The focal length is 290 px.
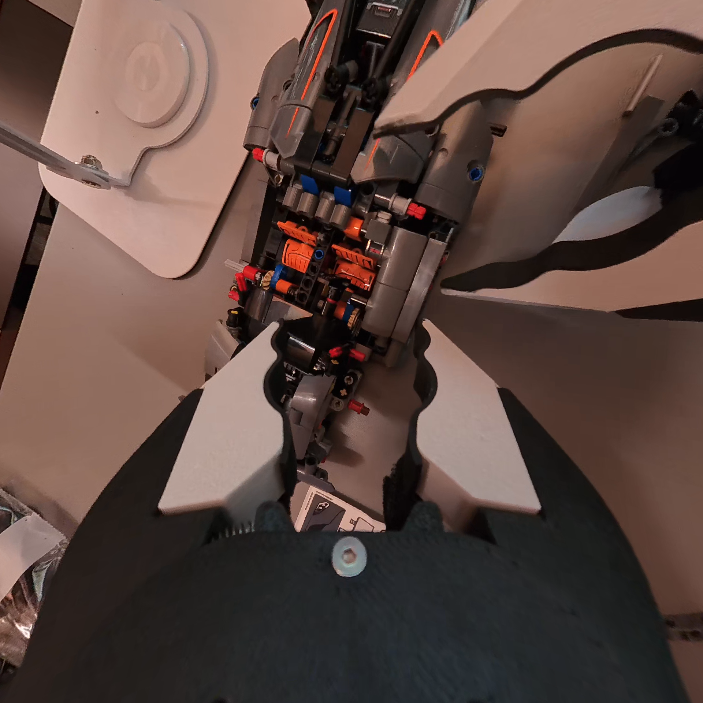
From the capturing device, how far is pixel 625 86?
142 mm

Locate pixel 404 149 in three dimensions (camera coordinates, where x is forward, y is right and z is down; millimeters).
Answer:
(116, 21, -80)

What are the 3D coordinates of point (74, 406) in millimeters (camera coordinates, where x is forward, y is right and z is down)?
(261, -245, 49)

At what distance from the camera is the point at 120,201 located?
219mm

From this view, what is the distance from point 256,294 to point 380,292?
2.69 inches

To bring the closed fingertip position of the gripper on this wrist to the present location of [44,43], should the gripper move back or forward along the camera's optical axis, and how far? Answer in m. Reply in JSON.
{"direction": "forward", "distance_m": 0.072}

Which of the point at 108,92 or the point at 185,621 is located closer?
the point at 185,621

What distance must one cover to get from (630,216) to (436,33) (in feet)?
0.328

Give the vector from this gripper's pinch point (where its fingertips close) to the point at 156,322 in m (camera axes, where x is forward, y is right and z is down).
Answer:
(0.077, -0.151, -0.007)

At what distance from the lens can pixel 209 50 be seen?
0.618 ft

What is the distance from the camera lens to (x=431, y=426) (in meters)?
0.078

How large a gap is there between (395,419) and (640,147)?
185 mm

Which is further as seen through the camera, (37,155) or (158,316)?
(158,316)

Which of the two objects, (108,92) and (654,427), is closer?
(654,427)

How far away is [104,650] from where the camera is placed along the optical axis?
40 mm

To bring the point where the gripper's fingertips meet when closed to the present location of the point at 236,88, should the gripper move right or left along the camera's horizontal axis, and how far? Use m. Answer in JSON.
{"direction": "left", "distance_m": 0.073}

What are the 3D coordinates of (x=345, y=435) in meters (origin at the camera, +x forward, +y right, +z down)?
(0.199, -0.004, 0.057)

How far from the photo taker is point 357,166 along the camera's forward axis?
0.116 metres

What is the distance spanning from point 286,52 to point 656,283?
174mm

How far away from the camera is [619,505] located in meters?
0.162

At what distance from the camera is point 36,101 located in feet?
0.763

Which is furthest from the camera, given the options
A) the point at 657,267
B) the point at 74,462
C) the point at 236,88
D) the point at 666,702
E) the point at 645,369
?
the point at 74,462

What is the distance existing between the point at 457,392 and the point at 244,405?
0.205 feet

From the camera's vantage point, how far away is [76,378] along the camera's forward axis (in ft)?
0.840

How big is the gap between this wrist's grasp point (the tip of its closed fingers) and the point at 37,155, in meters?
0.195

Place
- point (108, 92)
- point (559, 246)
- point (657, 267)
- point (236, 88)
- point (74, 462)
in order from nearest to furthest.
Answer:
point (657, 267), point (559, 246), point (236, 88), point (108, 92), point (74, 462)
